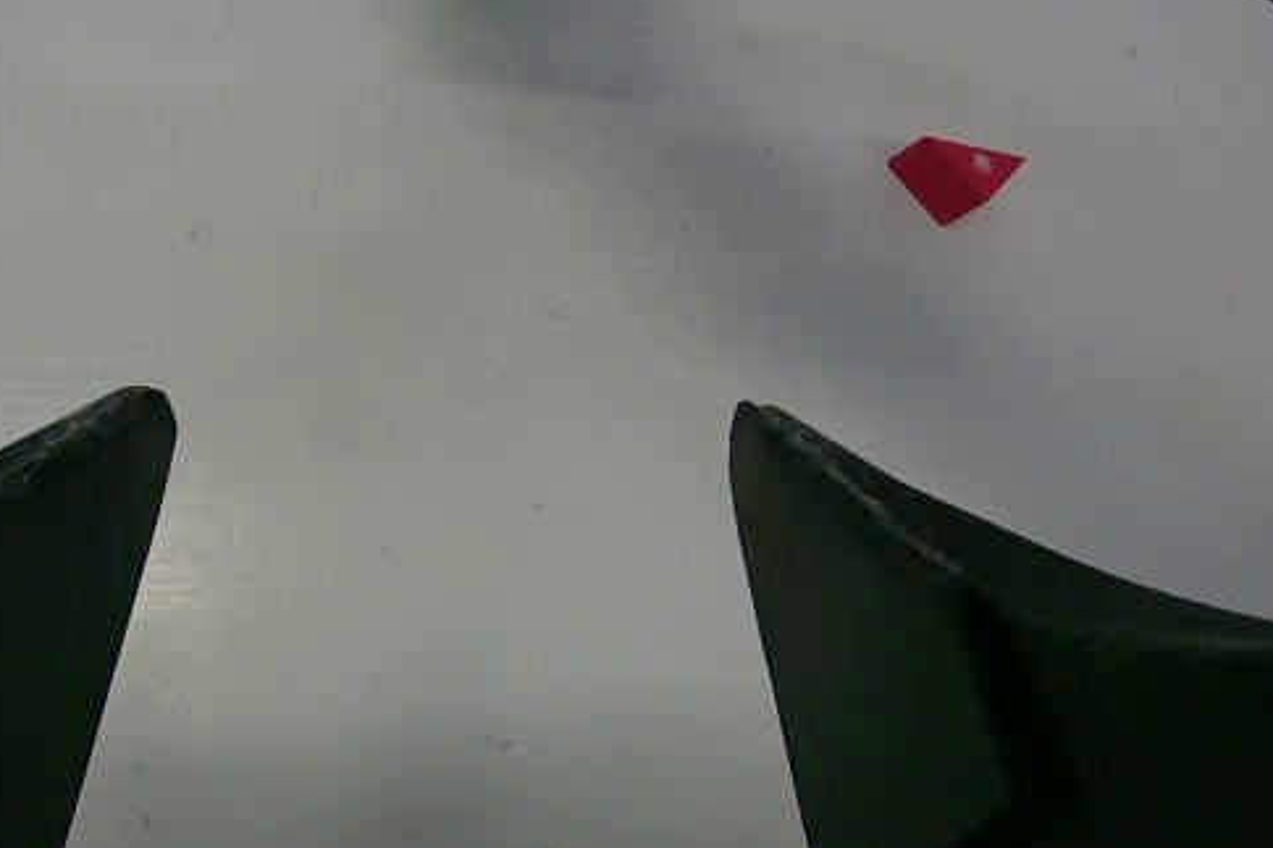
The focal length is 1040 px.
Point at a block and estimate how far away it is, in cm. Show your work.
Pixel: (954, 177)
Edge pixels: (926, 136), (988, 198)
Size in pixels = √((988 − 926)² + (198 − 136)²) = 88 px
Real size ≈ 4.0 cm
Depth = focal length × real size / size in pixels = 1040 × 4.0 / 88 = 47.3 cm
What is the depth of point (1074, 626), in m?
0.067
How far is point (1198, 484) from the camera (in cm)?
49.0
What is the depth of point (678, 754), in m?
0.374
